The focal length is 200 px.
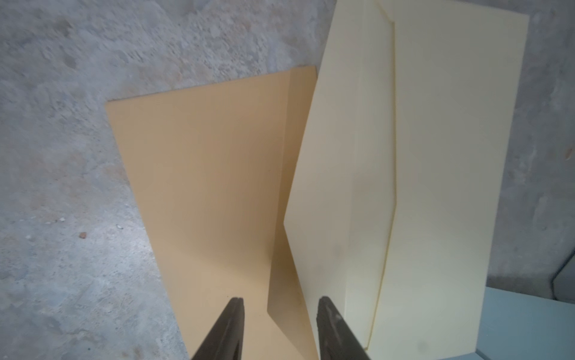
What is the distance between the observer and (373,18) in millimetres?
112

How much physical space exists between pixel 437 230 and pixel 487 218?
0.042m

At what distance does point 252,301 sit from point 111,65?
146 mm

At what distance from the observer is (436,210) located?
0.138 m

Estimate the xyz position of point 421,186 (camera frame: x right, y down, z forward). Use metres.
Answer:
(0.095, -0.002, 0.132)

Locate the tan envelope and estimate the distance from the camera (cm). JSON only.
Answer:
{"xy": [199, 174], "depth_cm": 11.5}

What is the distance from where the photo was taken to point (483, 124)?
13.3 cm

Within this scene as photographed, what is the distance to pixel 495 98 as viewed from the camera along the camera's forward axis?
0.131 metres

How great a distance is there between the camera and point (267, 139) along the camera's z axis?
0.383 feet

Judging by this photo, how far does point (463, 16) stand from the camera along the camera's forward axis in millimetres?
118

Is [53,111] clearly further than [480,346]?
No

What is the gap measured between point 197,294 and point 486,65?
22.5cm

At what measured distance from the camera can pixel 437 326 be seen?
0.153 m

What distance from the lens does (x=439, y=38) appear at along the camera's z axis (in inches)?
4.66

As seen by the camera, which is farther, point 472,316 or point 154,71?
point 472,316

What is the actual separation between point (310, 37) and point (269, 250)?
0.118m

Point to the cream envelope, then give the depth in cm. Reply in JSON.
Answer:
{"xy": [435, 155], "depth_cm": 13.0}

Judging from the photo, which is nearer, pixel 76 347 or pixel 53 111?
pixel 53 111

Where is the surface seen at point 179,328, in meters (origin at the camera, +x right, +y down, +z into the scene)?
(-0.063, 0.082, 0.129)
